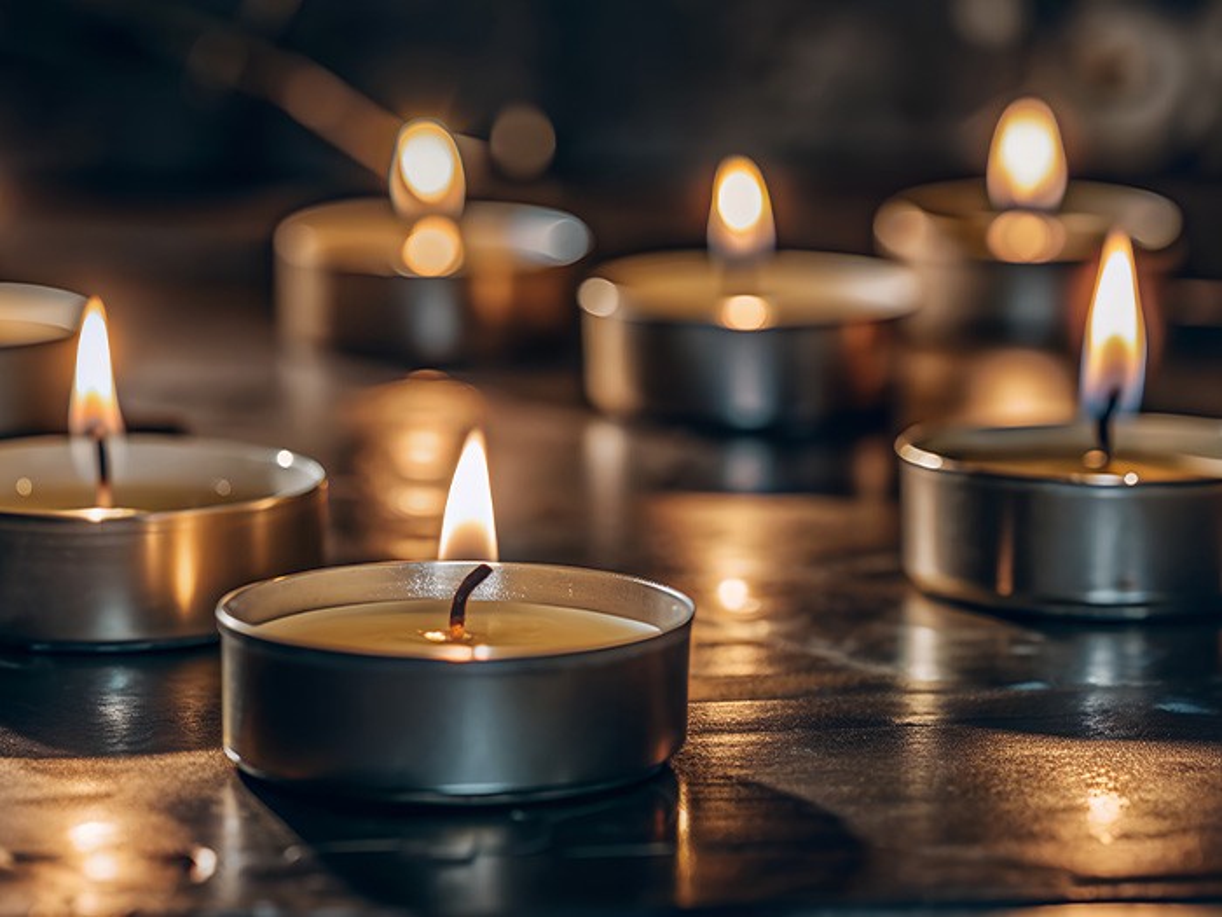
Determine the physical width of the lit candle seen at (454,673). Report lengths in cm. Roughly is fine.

roughly 4 cm

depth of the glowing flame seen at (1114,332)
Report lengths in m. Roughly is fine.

The depth is 0.42 m.

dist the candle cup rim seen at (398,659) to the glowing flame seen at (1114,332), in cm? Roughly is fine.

The distance is about 13 cm.

